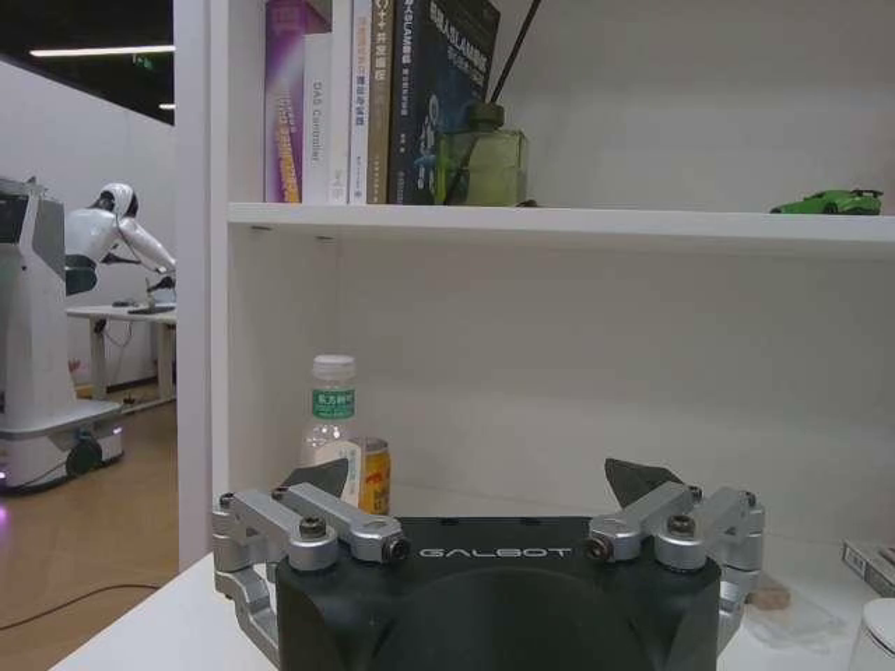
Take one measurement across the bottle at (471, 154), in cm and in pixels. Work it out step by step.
True size: about 9.3 cm
Endpoints: (437, 154), (526, 154)
Size in pixels = 526 - 437 = 89 px
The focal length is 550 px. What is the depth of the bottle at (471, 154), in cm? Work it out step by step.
Depth = focal length * true size / size in pixels = 550 * 9.3 / 89 = 57.5 cm
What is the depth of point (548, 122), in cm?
66.1
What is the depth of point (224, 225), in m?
0.510
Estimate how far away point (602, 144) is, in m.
0.649
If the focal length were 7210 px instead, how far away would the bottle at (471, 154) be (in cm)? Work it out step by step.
Depth = focal length * true size / size in pixels = 7210 * 9.3 / 89 = 753.4 cm
